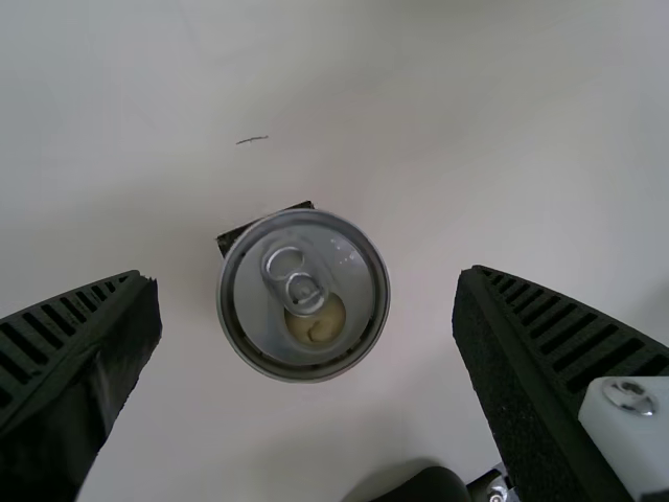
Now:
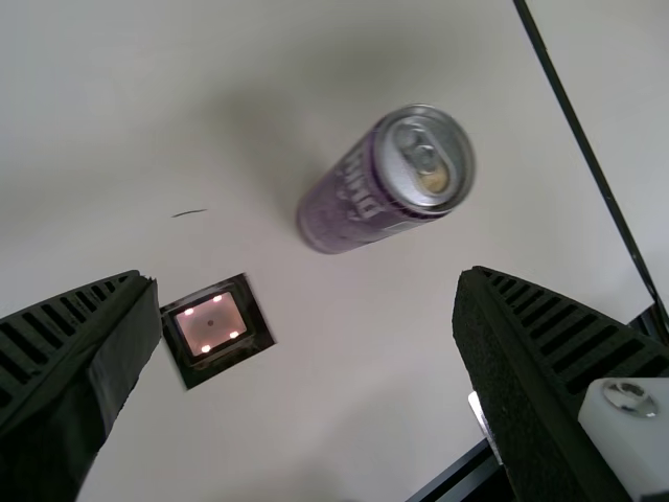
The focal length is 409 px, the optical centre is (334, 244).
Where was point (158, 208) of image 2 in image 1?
[224, 136]
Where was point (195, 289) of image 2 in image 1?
[261, 216]
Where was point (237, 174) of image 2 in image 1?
[303, 102]
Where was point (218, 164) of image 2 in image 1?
[284, 93]
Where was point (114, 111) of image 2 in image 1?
[183, 45]
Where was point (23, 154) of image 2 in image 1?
[102, 87]
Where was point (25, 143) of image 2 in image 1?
[104, 77]
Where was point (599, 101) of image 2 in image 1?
out of view
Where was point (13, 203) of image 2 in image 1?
[93, 131]
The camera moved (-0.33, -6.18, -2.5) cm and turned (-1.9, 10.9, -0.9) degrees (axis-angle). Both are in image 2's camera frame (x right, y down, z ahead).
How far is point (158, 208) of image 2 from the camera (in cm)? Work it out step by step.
Match in image 1: (224, 136)
Lens distortion: small
With the camera's turn undone = (224, 136) rotated by (1.9, -10.9, 0.9) degrees = (135, 110)
Shift in y = 110 − 208 = -98 px
Pixels from centre = 110 − 244 = -134 px
Depth = (focal length × move down − pixels from centre × move ahead) ÷ shift = (409 × (-6.18) − (-134) × (-2.5)) ÷ (-98) = (-2527.62 − 335) ÷ (-98) = -2862.62 ÷ (-98) = 29.2 cm
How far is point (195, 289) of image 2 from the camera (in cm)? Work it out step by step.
Match in image 1: (261, 216)
Lens distortion: small
With the camera's turn undone = (261, 216) rotated by (1.9, -10.9, 0.9) degrees = (177, 199)
Shift in y = 199 − 289 = -90 px
Pixels from centre = 199 − 244 = -45 px
Depth = (focal length × move down − pixels from centre × move ahead) ÷ shift = (409 × (-6.18) − (-45) × (-2.5)) ÷ (-90) = (-2527.62 − 112.5) ÷ (-90) = -2640.12 ÷ (-90) = 29.3 cm
